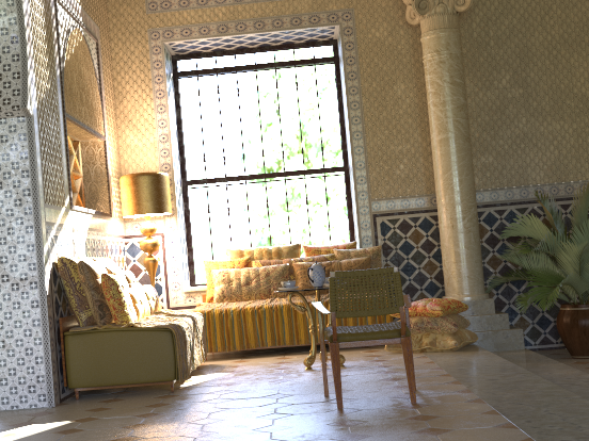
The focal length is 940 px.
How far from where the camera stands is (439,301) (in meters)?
12.6

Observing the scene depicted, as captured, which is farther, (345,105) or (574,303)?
(345,105)

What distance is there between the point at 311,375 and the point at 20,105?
4.41 m

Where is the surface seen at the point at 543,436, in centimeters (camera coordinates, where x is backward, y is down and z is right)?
(-654, 147, 169)

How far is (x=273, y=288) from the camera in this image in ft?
46.0

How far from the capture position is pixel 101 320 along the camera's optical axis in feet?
34.0

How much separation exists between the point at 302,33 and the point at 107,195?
4.21 m

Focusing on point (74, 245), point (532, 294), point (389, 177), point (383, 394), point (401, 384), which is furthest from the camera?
point (389, 177)

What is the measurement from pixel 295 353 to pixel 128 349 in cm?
390

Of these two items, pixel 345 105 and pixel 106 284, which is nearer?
pixel 106 284

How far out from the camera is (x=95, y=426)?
8.34 metres

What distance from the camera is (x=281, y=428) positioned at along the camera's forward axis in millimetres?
7563

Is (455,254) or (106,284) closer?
(106,284)

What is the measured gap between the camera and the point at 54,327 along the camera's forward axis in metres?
10.2

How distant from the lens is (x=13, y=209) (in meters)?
9.88

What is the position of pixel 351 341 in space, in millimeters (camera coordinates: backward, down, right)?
(-8549, 1091, 511)

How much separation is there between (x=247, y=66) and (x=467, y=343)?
20.2 ft

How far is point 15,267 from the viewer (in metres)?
9.85

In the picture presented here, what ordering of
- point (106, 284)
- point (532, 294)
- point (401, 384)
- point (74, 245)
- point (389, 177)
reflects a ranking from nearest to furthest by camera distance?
point (401, 384) → point (106, 284) → point (74, 245) → point (532, 294) → point (389, 177)

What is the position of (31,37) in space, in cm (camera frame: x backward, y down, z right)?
(-1024, -201, -289)

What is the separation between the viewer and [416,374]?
33.6 feet

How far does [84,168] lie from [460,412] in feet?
24.6

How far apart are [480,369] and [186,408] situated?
3301 millimetres
